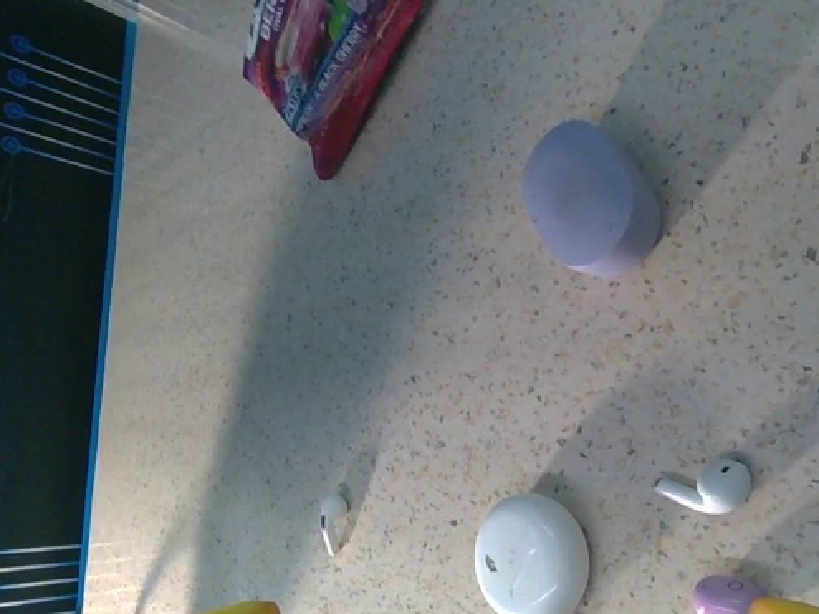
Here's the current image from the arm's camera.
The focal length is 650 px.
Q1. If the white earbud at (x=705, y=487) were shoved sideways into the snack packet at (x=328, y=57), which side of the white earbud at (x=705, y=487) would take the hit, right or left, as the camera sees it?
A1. Left.

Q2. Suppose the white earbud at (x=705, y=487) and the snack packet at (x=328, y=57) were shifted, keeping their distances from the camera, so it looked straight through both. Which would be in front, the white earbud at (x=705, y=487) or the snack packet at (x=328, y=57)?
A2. The white earbud.

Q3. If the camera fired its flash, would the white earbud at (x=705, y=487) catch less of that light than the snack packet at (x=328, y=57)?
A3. No.

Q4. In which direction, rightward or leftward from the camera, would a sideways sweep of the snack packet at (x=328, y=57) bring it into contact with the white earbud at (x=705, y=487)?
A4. Rightward.

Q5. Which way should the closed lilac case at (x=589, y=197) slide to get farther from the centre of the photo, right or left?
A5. Right.

